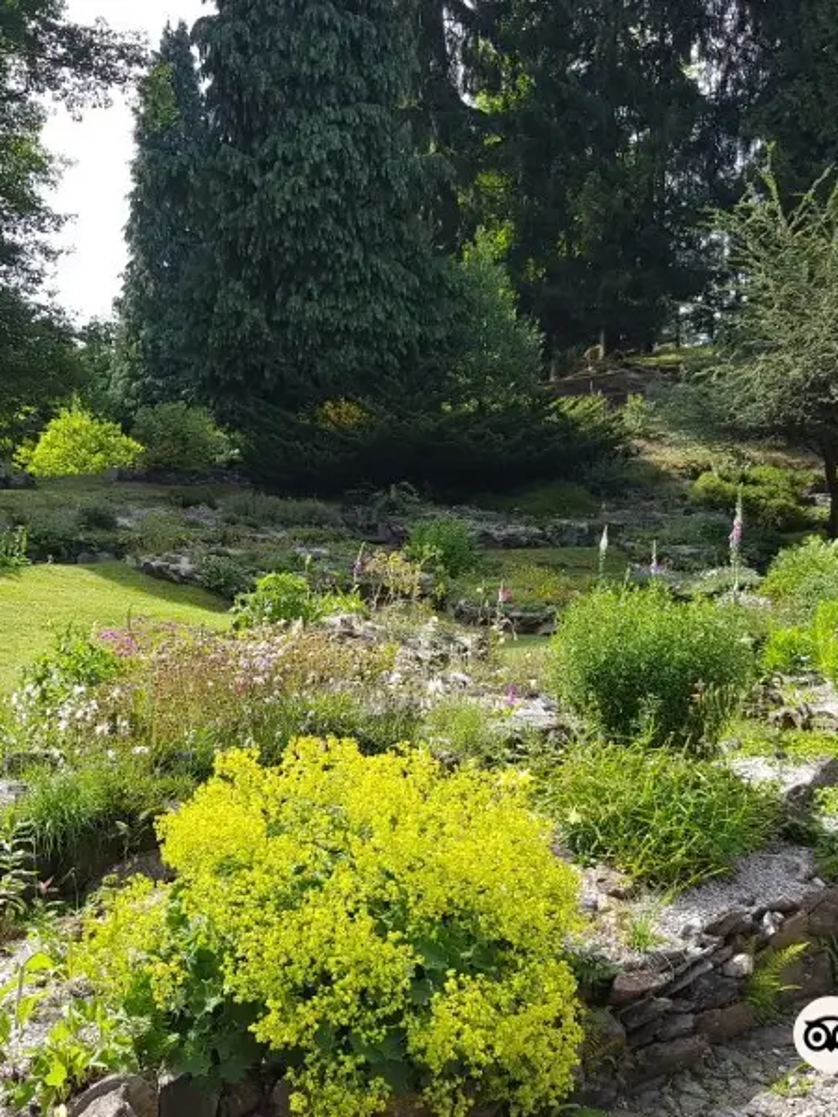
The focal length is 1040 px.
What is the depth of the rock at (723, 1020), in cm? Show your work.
Endpoints: (697, 1031), (756, 1015)
Physical span ~ 20.8 cm
Span in the image = sqrt((756 - 697)**2 + (1031 - 1015)**2) = 61 px
Depth = focal length * physical span / span in the image = 1040 * 20.8 / 61 = 354.6 cm
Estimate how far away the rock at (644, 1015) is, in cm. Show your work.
Endpoints: (621, 1022), (671, 1000)
Physical span ~ 17.7 cm
Span in the image = sqrt((671 - 621)**2 + (1022 - 1000)**2) = 55 px
Depth = focal length * physical span / span in the image = 1040 * 17.7 / 55 = 334.7 cm
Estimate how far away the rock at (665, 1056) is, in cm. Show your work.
Endpoints: (631, 1066), (710, 1049)
Physical span ~ 26.1 cm
Span in the image = sqrt((710 - 631)**2 + (1066 - 1049)**2) = 81 px
Depth = focal length * physical span / span in the image = 1040 * 26.1 / 81 = 335.1 cm
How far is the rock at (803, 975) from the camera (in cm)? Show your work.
Endpoints: (779, 995), (833, 972)
Physical span ~ 22.0 cm
Span in the image = sqrt((833 - 779)**2 + (995 - 972)**2) = 59 px
Depth = focal length * physical span / span in the image = 1040 * 22.0 / 59 = 387.8 cm
